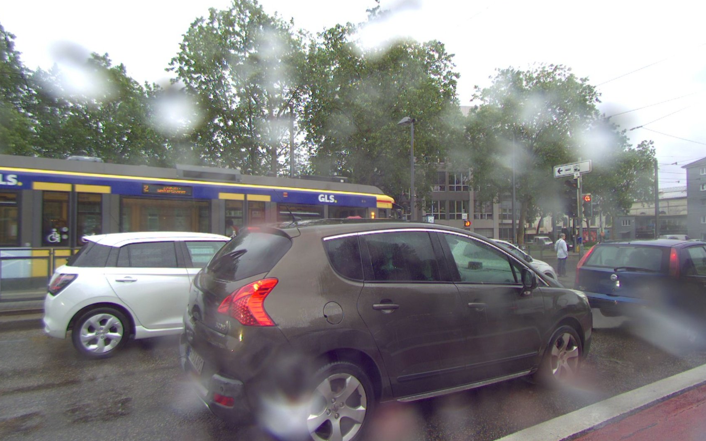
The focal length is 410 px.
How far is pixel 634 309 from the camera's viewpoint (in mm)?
6021

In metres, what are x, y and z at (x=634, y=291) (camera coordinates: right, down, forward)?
(4.10, 1.00, 6.09)

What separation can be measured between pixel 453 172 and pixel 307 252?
60.6 metres

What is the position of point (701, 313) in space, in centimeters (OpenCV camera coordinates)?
(492, 128, 594)

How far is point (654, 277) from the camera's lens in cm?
594

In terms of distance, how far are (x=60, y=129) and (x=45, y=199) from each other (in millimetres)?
40488

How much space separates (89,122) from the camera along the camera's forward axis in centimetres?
4408

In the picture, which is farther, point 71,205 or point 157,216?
point 157,216

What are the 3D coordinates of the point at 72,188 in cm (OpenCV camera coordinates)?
(-670, -73, 953)

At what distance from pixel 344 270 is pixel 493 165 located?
4219 centimetres

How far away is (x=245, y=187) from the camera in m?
11.8

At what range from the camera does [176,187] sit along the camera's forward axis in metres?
10.8

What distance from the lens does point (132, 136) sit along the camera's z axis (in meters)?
44.6

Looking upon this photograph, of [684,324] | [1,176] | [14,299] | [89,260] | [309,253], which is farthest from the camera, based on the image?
[1,176]

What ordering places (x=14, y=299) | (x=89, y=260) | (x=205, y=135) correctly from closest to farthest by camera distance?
(x=89, y=260) < (x=14, y=299) < (x=205, y=135)

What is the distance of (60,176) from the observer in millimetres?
9431

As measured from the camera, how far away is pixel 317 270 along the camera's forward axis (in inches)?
109

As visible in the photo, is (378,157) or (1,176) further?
(378,157)

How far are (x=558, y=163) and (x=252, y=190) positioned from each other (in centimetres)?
1236

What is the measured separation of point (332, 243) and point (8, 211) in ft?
31.5

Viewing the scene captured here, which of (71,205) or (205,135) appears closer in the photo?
(71,205)

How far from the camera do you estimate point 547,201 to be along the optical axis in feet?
54.9

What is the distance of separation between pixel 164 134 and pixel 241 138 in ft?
33.6
